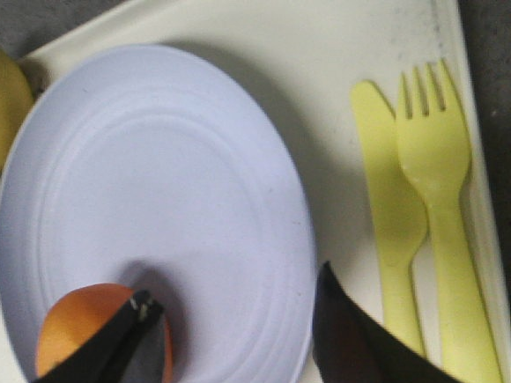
Q1. In which direction and by how much should the end effector translate sideways to align with the tray at (298, 55)?
A. right 3.1 cm
B. left 3.1 cm
A1. A.

Q2. How much should the claw move across and up or down to aim at the plate at (145, 165)?
A. left 5.2 cm / up 0.0 cm
B. right 5.2 cm / up 0.0 cm
A2. A.

Q3. how far from the orange at (79, 314) are the gripper tips right now
A. 2.5 cm
B. 5.4 cm
C. 11.7 cm
A3. C.

Q4. How much does the wrist need to advance for the fingertips to be even with the tray at (298, 55)?
A. 12.2 cm
B. 6.5 cm
A4. A.

